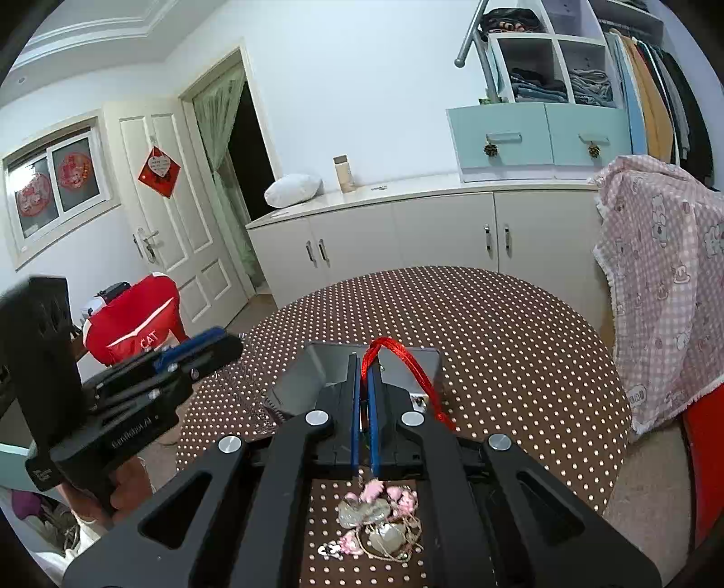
Which is the closer of the two, the round dotted table at (521, 344) or the red bag at (136, 326)? Use a full sentence.

In this photo, of the round dotted table at (521, 344) and the red bag at (136, 326), the one closer to the camera is the round dotted table.

the depth at the open grey box at (324, 364)? Use a full sentence.

The camera's distance to the open grey box at (324, 364) comes out to 258 millimeters.

What's the distance from my viewpoint to the surface at (440, 300)? Use a full sentence.

The camera is separated from the surface at (440, 300) by 422 millimeters.

Camera-to-long white cabinet at (407, 235) range? Use a full sentence.

From the look of it, the long white cabinet at (407, 235) is 1026 millimeters from the camera.

